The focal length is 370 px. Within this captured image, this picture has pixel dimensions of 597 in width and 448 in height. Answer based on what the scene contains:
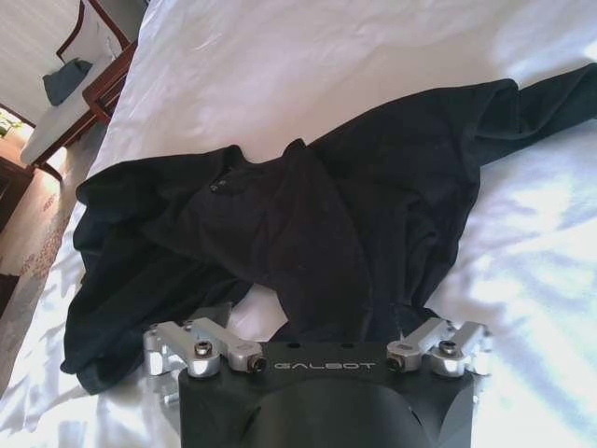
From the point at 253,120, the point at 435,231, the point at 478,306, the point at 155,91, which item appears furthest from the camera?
the point at 155,91

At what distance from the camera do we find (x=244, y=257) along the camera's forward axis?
0.313 m

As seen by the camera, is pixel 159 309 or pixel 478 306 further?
pixel 159 309

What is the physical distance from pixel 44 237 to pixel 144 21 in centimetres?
227.2

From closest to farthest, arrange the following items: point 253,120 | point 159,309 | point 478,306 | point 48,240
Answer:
point 478,306
point 159,309
point 253,120
point 48,240

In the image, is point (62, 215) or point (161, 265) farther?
point (62, 215)

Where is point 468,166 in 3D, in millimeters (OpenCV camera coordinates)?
(119, -40, 248)

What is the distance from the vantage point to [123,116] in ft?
2.845

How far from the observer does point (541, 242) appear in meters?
0.211

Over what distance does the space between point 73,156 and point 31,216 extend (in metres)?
0.680

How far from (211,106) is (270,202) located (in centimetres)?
31.6

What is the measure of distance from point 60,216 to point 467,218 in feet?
10.748

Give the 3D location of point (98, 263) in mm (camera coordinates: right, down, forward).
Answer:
(-219, 42, 406)

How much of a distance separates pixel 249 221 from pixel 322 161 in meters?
0.087

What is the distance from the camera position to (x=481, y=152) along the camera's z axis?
24.8 centimetres

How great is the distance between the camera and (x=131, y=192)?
46.2cm

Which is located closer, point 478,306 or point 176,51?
point 478,306

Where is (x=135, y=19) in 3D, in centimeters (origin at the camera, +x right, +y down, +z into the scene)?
(-116.2, -151.6, 265.9)

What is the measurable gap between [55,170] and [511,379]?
3964mm

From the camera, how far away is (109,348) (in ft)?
1.151

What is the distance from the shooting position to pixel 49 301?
1.800 ft

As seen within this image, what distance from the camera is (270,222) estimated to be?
0.312m

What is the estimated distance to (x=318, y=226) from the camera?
278 mm
